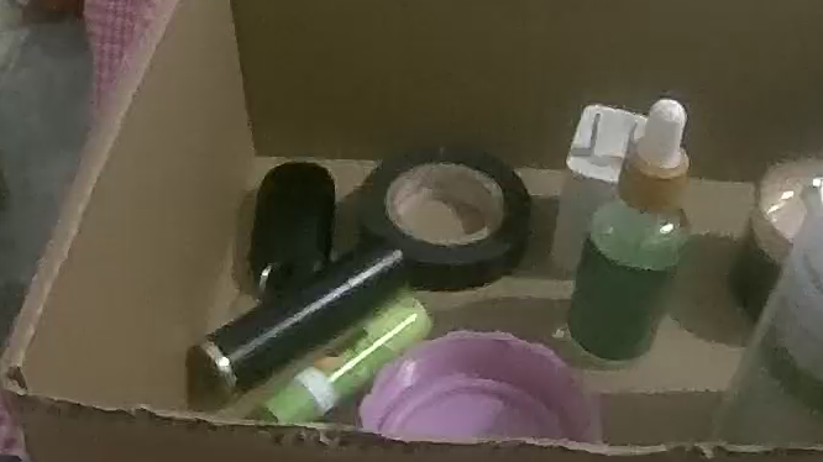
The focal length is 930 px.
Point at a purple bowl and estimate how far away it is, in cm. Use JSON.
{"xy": [477, 390], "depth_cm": 30.2}
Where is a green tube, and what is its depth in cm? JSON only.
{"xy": [360, 371], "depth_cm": 30.5}
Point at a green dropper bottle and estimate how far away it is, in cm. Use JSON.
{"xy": [638, 260], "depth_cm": 28.5}
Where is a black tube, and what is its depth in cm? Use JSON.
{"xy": [298, 321], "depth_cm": 30.8}
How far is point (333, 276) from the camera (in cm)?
32.1
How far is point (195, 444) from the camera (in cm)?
17.8
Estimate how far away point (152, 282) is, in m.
0.265
